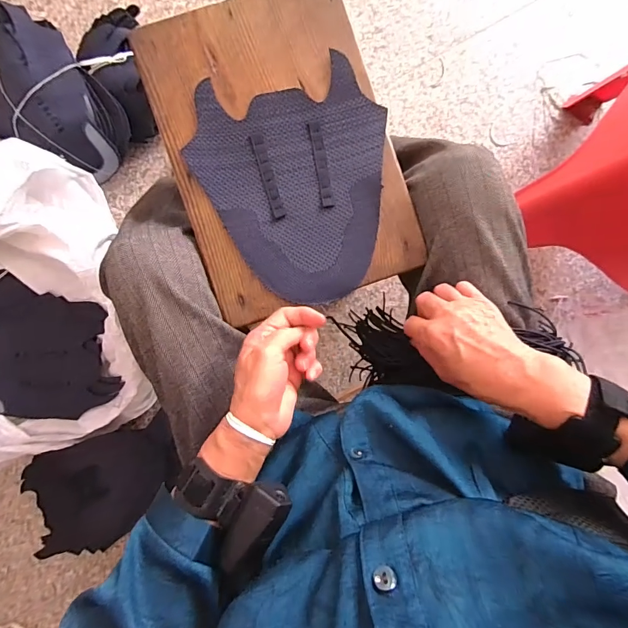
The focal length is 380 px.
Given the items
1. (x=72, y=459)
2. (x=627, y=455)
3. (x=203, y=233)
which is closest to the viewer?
(x=627, y=455)

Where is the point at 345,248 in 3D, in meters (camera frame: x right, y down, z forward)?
(0.034, -0.070, 0.405)

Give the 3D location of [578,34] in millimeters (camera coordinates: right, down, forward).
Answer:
(584, -619, 834)

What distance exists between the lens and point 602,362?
0.678 m

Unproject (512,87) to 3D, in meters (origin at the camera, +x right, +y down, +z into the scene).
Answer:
(0.438, -0.499, 0.831)

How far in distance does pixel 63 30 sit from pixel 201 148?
2.305 feet

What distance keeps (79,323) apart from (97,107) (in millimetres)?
385

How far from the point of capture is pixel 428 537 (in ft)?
0.704

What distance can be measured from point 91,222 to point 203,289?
364mm

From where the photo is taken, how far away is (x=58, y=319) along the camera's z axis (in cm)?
63.7

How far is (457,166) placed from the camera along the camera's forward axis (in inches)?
14.67

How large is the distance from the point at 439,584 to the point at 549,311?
78.0 centimetres

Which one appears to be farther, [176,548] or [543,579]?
[176,548]

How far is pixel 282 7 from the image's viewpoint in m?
0.401

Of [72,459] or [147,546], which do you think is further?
[72,459]

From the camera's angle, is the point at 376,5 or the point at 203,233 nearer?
the point at 203,233

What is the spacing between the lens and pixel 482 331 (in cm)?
32.8

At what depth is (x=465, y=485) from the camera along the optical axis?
11.73 inches

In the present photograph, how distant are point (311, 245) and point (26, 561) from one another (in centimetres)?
94.5

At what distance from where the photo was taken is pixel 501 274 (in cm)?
37.6

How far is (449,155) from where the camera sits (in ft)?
1.260

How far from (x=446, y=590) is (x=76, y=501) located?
0.751 meters

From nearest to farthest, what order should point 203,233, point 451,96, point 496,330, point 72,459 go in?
point 496,330 → point 203,233 → point 72,459 → point 451,96
